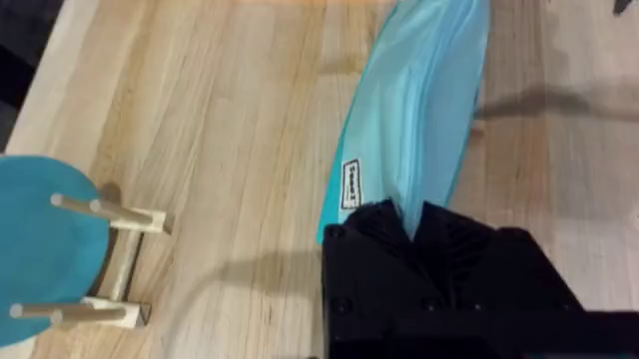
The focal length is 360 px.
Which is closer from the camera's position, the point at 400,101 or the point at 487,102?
the point at 400,101

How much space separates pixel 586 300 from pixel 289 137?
0.783 ft

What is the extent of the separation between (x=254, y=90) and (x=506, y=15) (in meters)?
0.225

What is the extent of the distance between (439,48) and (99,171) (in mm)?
280

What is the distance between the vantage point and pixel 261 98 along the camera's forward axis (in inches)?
12.25

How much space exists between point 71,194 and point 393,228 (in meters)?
0.212

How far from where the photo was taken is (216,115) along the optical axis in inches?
12.24

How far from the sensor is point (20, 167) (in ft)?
0.693

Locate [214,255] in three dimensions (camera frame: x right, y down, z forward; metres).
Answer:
(-0.077, 0.055, 0.275)

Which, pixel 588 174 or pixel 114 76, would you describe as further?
pixel 114 76

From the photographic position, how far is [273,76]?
1.038ft

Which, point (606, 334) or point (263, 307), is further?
point (263, 307)

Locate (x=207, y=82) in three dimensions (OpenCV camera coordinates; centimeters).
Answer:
(-9.7, -8.9, 32.2)

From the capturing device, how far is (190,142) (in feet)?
1.003

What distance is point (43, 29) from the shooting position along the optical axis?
148.5 cm

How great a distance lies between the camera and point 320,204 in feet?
0.911

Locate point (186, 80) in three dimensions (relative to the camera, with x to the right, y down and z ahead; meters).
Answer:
(-0.116, -0.092, 0.325)

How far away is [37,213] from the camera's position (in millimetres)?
224

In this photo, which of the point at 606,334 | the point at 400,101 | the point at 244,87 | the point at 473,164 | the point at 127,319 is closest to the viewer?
the point at 606,334

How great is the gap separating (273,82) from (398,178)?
0.177 metres

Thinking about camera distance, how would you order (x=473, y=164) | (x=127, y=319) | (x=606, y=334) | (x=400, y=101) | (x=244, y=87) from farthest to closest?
(x=244, y=87) > (x=473, y=164) > (x=127, y=319) > (x=400, y=101) > (x=606, y=334)

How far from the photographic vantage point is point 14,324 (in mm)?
215

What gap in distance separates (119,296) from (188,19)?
25.2 cm
